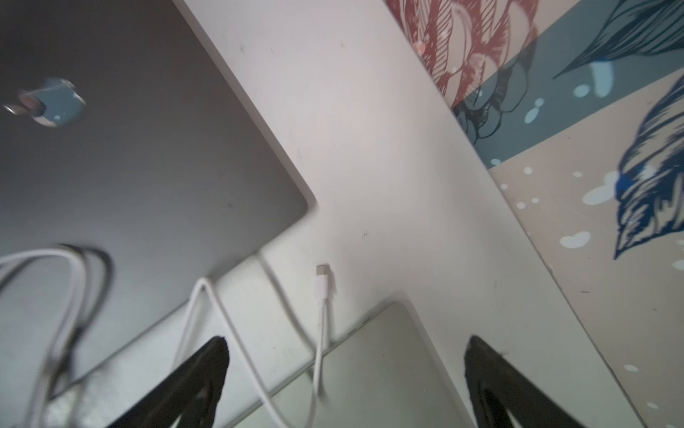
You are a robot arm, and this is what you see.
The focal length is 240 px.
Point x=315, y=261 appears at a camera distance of 7.8 inches.
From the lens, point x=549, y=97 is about 9.5 inches away.
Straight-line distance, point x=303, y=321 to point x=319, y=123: 6.4 inches.
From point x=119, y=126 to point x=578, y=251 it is 18.1 inches.
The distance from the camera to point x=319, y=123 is 8.9 inches.
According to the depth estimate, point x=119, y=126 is 6.6 inches from the camera.
